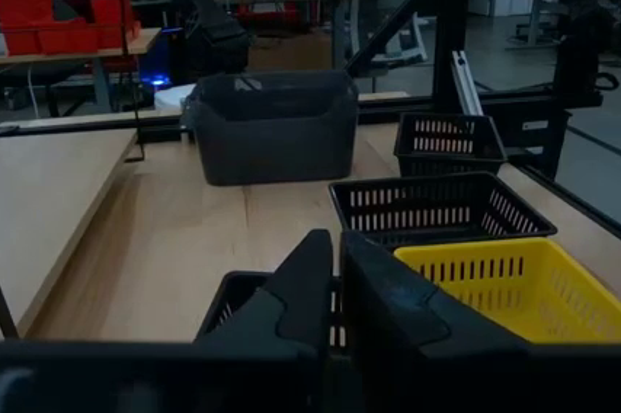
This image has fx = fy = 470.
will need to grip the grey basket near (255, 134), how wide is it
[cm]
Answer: Maybe 18.7 cm.
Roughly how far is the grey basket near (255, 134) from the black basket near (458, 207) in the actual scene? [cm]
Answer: Looks like 23.2 cm.
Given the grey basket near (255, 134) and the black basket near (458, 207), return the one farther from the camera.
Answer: The grey basket is deeper.
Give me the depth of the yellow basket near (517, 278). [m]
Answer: It's roughly 0.332 m from the lens.
